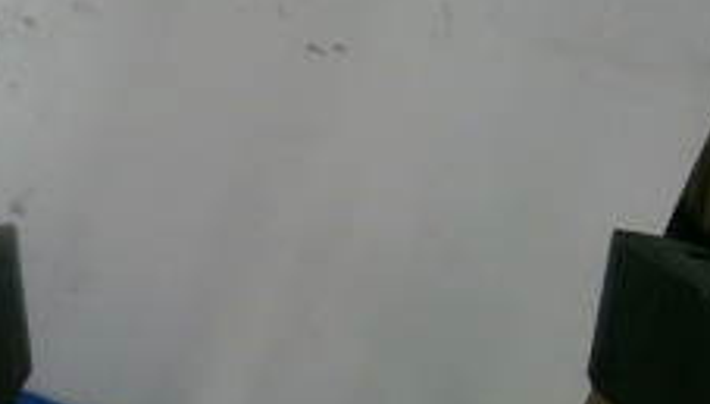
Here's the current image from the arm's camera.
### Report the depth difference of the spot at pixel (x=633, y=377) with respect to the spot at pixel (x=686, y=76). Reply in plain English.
That's about -21 cm.

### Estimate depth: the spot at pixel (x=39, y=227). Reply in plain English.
It's 28 cm away.

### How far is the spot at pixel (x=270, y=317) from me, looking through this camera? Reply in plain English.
Close to 29 cm.

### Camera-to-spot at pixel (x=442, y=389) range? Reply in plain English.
Maybe 30 cm.

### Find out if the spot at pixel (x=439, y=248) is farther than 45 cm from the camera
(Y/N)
N.

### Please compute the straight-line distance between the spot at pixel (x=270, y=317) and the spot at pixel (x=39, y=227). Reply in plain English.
They're about 11 cm apart.

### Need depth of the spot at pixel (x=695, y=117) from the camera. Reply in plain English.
Looks like 30 cm.

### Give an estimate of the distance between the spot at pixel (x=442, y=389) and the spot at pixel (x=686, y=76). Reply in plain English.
Roughly 16 cm.

